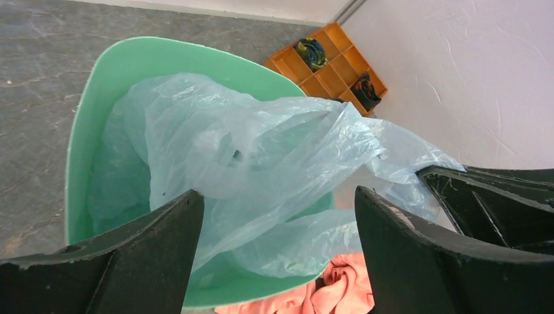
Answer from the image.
What's the z-distance of the spot at pixel 144,33 from the camera? Measure in cm.

52.0

Is it the case that the spot at pixel 111,260 is closer to the camera than the spot at pixel 425,202?

yes

What distance is the spot at pixel 12,89 from the camera at? Measure in cm.

37.8

At what distance from the camera does the spot at pixel 14,147 appear? Measure in cm.

35.8

Could you estimate how far the spot at pixel 43,212 is from the camera? Measure in cm.

35.1

What depth would a depth sensor at the camera report for the spot at pixel 187,243? Measure in cm.

12.1

